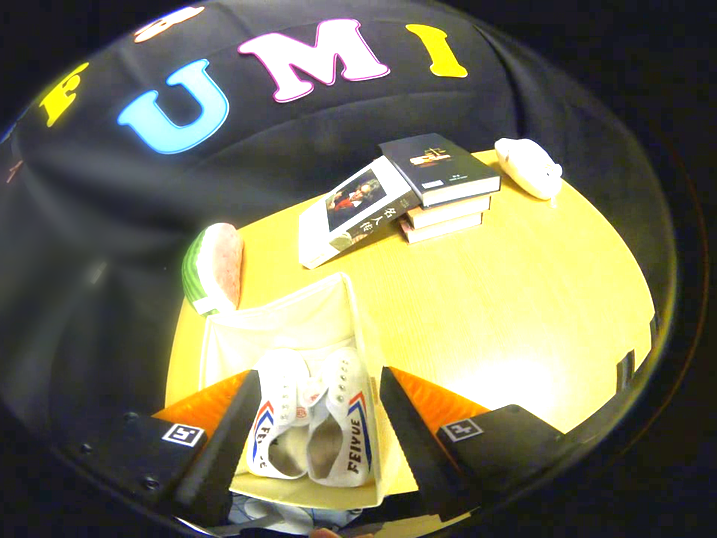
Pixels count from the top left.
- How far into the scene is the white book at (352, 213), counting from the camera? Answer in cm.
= 46.0
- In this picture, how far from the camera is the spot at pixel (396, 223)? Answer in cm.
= 52.7
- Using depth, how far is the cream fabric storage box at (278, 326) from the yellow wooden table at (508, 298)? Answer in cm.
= 36.5
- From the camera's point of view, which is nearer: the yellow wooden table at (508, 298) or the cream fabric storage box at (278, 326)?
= cream fabric storage box
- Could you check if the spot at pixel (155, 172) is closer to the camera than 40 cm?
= no
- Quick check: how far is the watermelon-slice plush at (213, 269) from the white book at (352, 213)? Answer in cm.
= 33.3
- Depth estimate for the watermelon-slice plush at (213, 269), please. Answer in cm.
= 47.9
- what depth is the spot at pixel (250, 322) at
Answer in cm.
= 28.5
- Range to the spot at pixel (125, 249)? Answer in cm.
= 64.5
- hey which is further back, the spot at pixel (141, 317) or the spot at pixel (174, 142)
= spot at pixel (141, 317)
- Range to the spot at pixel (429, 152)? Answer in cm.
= 47.7
